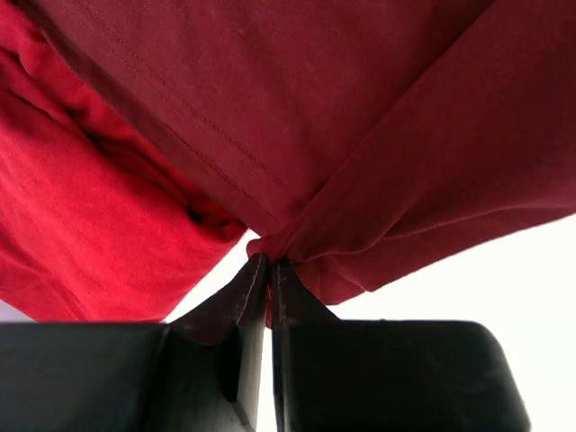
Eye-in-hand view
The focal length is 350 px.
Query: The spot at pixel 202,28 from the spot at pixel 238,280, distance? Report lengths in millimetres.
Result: 113
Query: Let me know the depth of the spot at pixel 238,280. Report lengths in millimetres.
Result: 110
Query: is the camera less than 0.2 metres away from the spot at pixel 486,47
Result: yes
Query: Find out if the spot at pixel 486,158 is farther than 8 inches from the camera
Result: no
